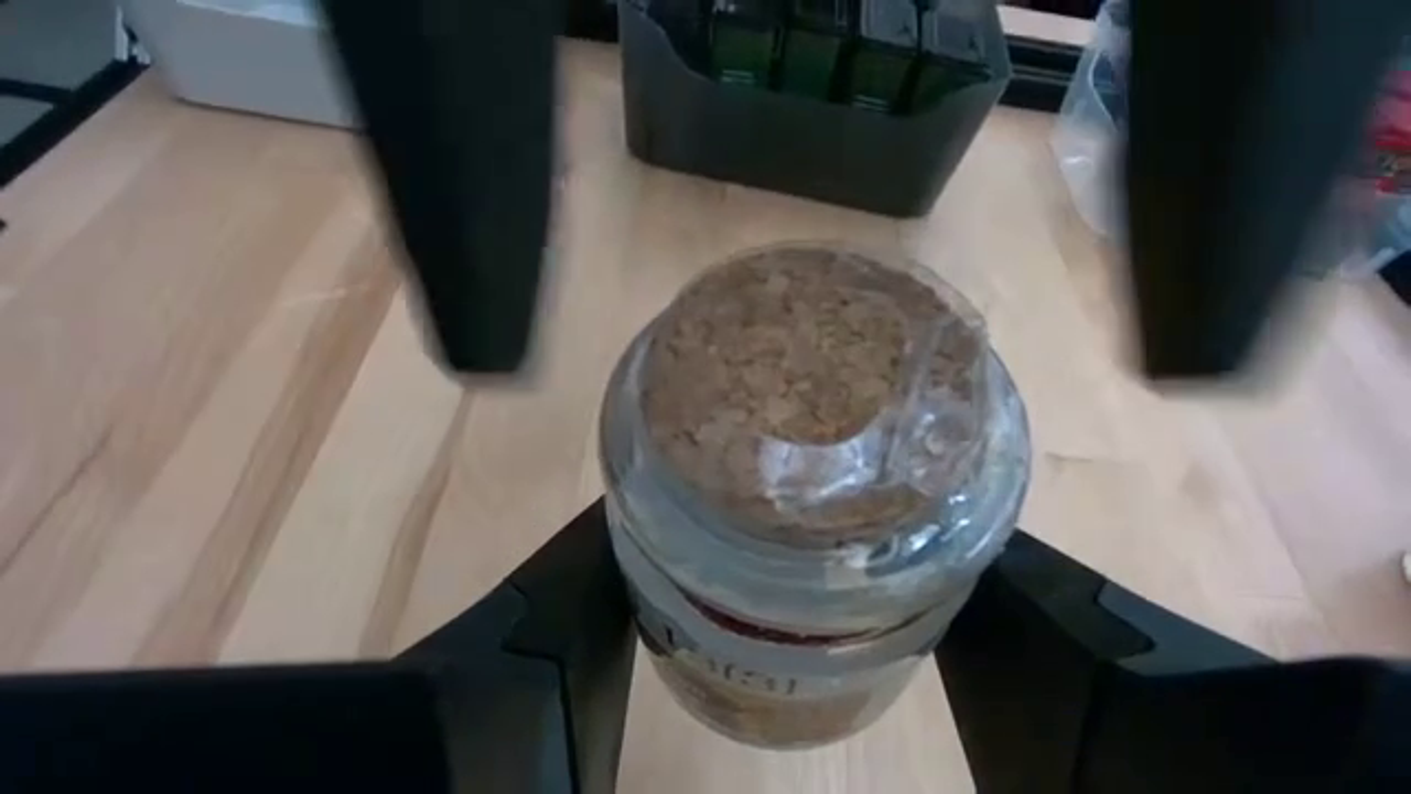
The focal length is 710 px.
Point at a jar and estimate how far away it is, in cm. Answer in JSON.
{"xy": [816, 428], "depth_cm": 6.0}
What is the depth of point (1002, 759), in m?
0.076
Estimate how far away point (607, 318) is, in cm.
31.4
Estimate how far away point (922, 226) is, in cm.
39.2
